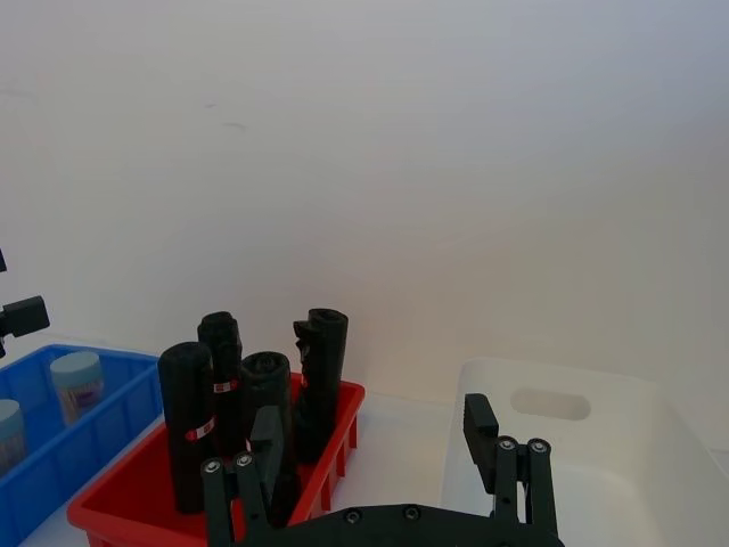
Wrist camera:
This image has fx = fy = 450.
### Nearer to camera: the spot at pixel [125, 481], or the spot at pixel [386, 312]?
The spot at pixel [125, 481].

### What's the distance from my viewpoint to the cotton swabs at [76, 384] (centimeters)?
Approximately 50.2 cm.

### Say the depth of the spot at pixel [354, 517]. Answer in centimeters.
Approximately 10.6 cm.

